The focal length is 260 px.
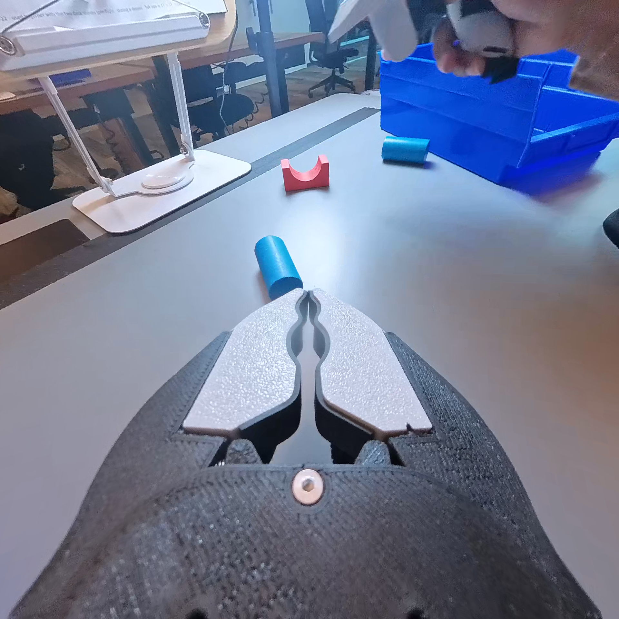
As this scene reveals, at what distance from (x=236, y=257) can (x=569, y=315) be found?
0.942ft

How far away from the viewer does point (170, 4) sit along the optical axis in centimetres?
27.6

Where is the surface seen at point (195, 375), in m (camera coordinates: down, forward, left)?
(0.020, 0.078, 0.034)

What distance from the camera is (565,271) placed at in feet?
0.731

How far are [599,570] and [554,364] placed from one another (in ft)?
0.340

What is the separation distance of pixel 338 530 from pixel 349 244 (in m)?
0.251

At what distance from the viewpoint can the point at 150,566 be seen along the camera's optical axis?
40 millimetres

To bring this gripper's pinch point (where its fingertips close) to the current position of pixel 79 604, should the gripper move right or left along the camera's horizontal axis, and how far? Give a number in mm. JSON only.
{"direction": "left", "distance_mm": 32}

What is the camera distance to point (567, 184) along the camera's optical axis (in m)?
0.313

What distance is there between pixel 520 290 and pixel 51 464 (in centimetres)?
34.9

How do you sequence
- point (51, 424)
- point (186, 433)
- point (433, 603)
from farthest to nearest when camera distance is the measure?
point (51, 424) > point (186, 433) > point (433, 603)

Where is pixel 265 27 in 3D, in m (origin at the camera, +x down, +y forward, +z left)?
(-0.561, 0.516, 0.088)

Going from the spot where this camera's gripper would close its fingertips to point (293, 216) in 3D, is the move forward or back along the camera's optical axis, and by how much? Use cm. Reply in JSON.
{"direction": "forward", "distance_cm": 16.8}

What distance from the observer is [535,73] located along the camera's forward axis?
0.397 m

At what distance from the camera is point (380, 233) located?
278mm

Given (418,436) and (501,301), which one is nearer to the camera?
(418,436)

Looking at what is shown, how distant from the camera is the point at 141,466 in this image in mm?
56

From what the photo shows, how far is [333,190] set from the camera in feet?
1.141

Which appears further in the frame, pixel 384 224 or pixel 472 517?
pixel 384 224

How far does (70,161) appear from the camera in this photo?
262.0 centimetres

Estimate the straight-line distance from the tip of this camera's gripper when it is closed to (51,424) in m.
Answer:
0.190

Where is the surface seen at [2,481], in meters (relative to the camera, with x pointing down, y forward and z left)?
(0.099, 0.150, 0.178)

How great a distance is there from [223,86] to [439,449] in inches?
96.98

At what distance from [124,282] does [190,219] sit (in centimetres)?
11.5

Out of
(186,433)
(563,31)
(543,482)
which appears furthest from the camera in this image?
(563,31)

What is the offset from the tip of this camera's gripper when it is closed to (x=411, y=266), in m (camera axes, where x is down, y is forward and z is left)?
(-0.032, 0.098, -0.096)

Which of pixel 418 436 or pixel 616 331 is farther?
pixel 616 331
